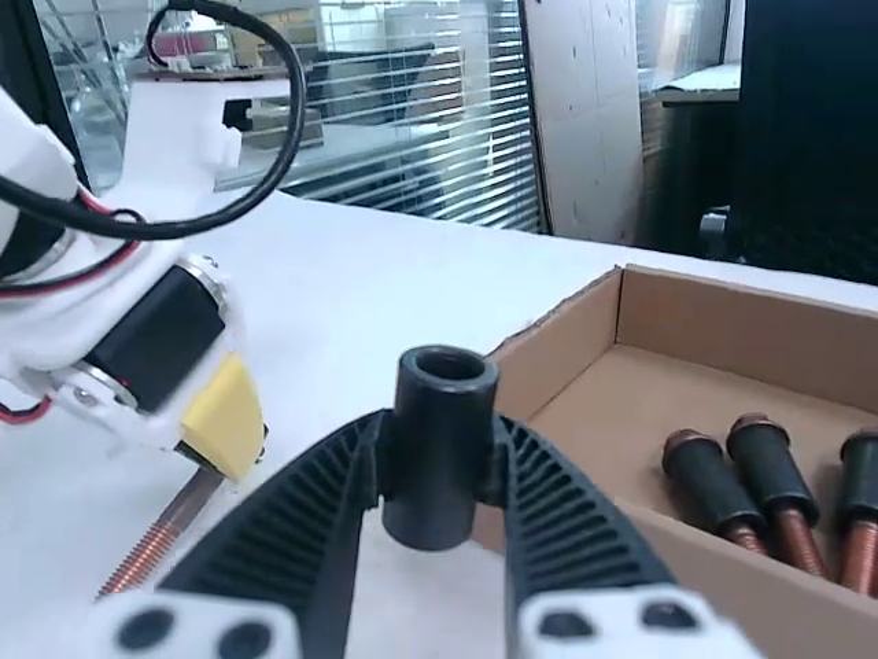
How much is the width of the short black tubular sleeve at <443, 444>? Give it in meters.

I'd estimate 0.02 meters.

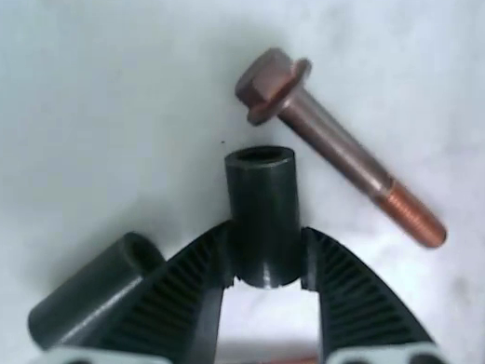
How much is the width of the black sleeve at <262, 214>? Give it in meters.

I'd estimate 0.02 meters.

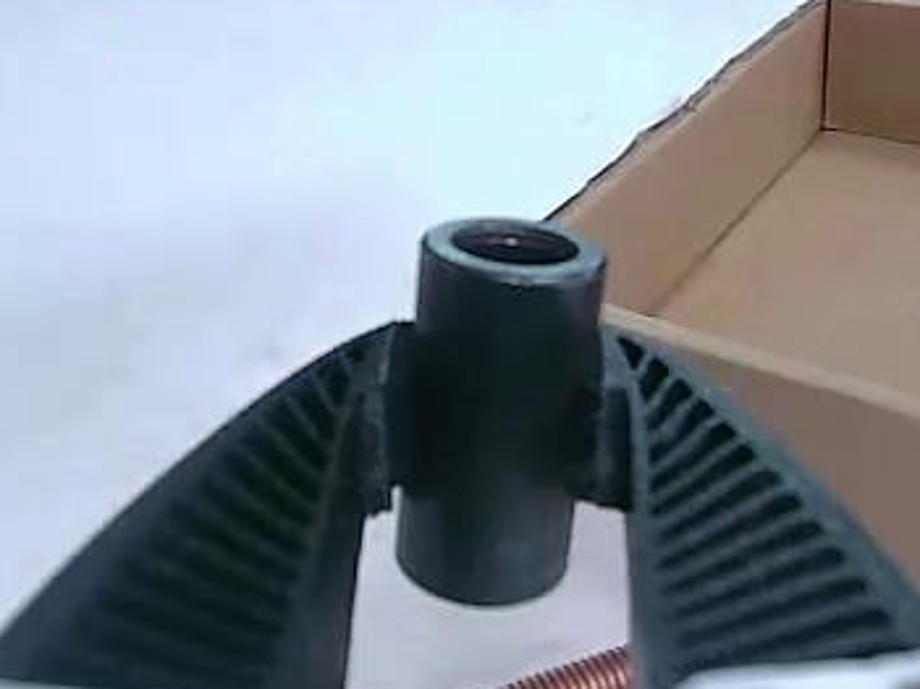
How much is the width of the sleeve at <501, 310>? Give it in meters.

I'd estimate 0.02 meters.

